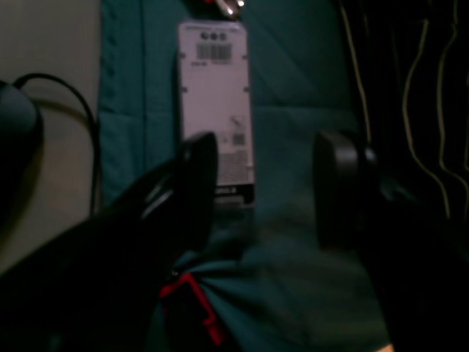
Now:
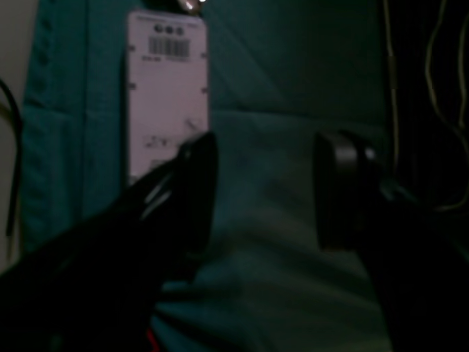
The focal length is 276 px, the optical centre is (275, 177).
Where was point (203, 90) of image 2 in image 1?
[245, 89]
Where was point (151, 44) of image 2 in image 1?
[198, 50]
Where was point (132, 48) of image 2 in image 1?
[183, 55]
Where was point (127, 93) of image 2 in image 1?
[180, 96]
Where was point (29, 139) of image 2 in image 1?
[104, 140]
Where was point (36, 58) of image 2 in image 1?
[105, 70]
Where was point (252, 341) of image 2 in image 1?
[293, 313]
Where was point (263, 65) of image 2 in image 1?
[297, 62]
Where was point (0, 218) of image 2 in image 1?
[83, 206]
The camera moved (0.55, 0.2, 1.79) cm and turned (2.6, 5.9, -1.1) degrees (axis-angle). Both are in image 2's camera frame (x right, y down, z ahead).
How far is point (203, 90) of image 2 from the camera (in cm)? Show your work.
Same point in image 1: (245, 89)
Lens distortion: small
With the camera's turn undone = (245, 89) rotated by (-2.6, -5.9, 1.1) degrees = (218, 100)
Parallax in x = 218 - 203 = 15 px
Pixels from centre = 218 - 275 = -57 px
Depth = (focal length * move right - pixels from centre * move ahead) / parallax = (276 * 0.55 - (-57) * 1.79) / 15 = (151.8 - (-102.03)) / 15 = 253.83 / 15 = 16.9 cm
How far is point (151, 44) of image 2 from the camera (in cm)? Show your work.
Same point in image 1: (198, 50)
Lens distortion: small
With the camera's turn undone = (198, 50) rotated by (-2.6, -5.9, 1.1) degrees = (171, 59)
Parallax in x = 171 - 151 = 20 px
Pixels from centre = 171 - 275 = -104 px
Depth = (focal length * move right - pixels from centre * move ahead) / parallax = (276 * 0.55 - (-104) * 1.79) / 20 = (151.8 - (-186.16)) / 20 = 337.96 / 20 = 16.9 cm
